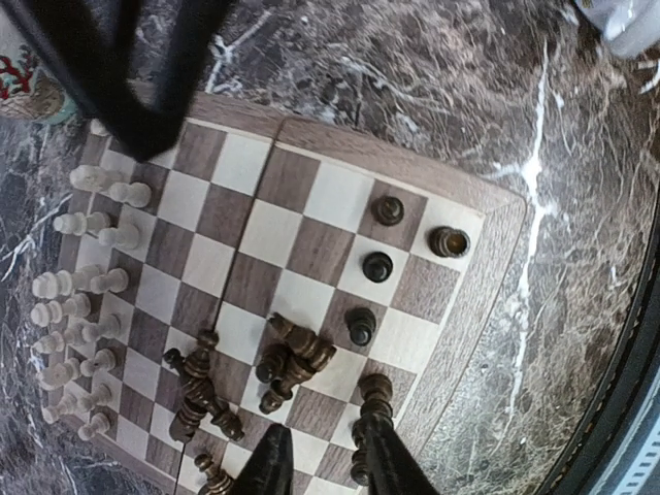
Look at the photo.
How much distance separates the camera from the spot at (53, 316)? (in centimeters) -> It's 18.0 cm away.
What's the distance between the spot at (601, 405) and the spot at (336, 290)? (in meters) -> I get 0.222 m.
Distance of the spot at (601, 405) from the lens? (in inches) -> The spot at (601, 405) sits about 7.4 in away.
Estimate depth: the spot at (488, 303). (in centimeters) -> The camera is 17.7 cm from the spot at (488, 303).
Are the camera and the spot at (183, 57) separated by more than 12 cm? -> No.
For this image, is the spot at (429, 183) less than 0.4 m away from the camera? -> Yes.
